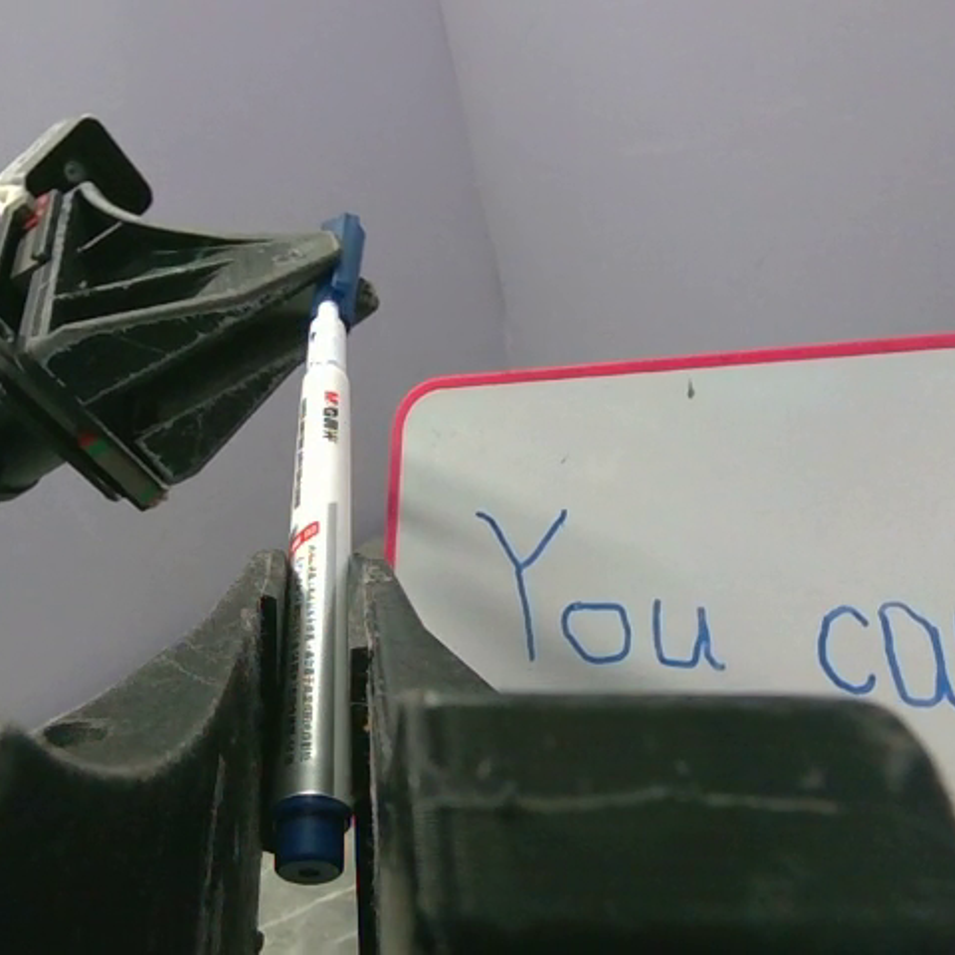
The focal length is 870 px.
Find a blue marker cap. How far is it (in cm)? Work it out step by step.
Location: (311, 816)
Endpoints: (313, 796), (313, 884)
Size in pixels = 884 − 796 = 88 px
Physical size ≈ 1.0 cm
Depth = focal length × physical size / size in pixels = 870 × 1.0 / 88 = 9.9 cm
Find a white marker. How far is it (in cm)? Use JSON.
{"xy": [311, 761], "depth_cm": 10.8}
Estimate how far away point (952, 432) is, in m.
0.32
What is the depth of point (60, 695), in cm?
75.0
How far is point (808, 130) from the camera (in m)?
0.60
